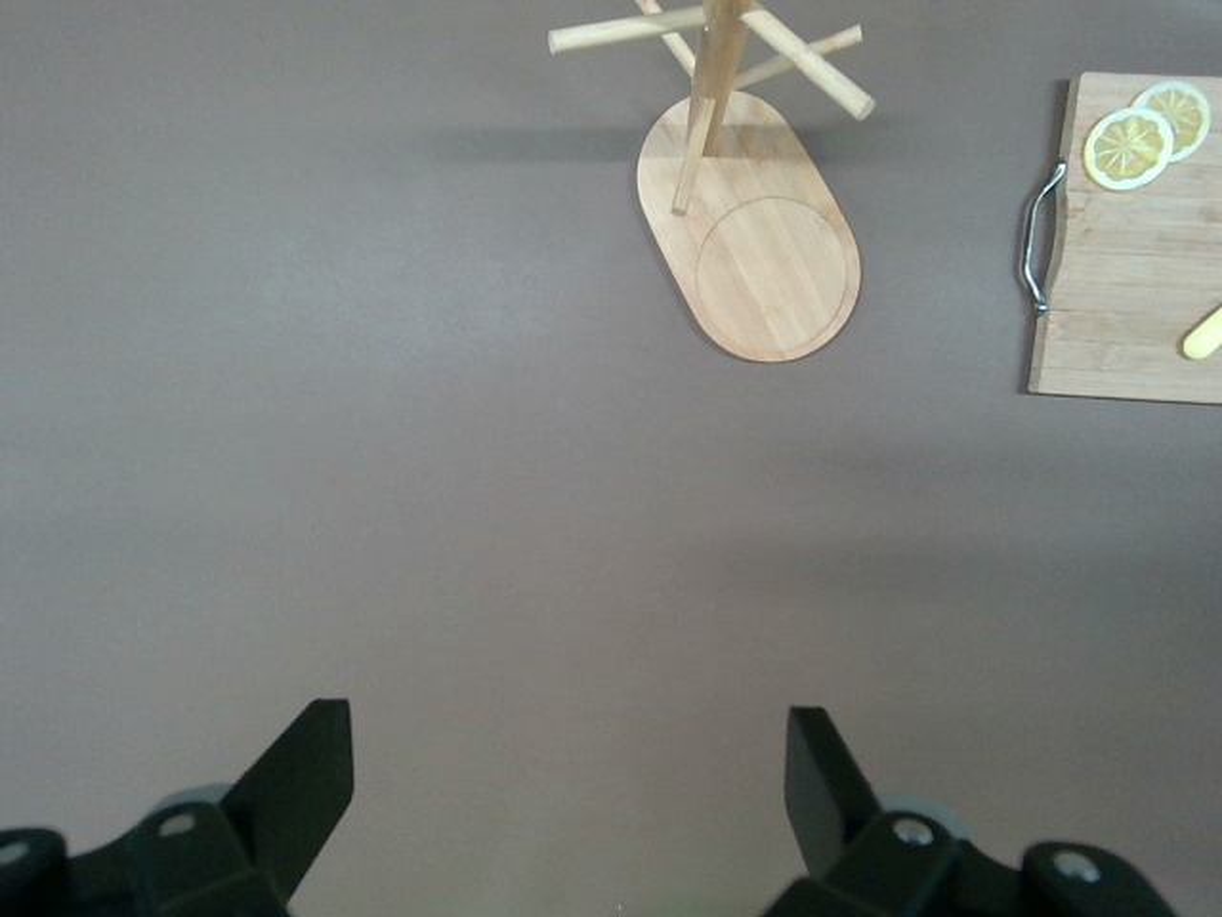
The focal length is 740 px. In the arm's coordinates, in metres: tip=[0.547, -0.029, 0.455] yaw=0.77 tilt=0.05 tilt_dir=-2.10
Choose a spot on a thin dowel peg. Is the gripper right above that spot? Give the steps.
Thin dowel peg: pixel (850, 96)
Spot straight below the gripper: (632, 484)
Gap right in the image ≈ 0.104 m
Gap up in the image ≈ 0.201 m
Image right, in the arm's axes = (cos(yaw), sin(yaw)) = (cos(0.77), sin(0.77)) = (0.718, 0.696)
Image up, in the arm's axes = (-sin(yaw), cos(yaw)) = (-0.696, 0.718)
Move = gap right × image right + gap up × image up = 0.104 × (0.718, 0.696) + 0.201 × (-0.696, 0.718) = (-0.065, 0.217) m
Target = tip + move = (0.547, -0.029) + (-0.065, 0.217) = (0.482, 0.188) m
Distance to move = √((-0.065)² + 0.217²) = 0.227 m
Lined up (within 0.02 m)? 0.227 ≥ 0.02, so no
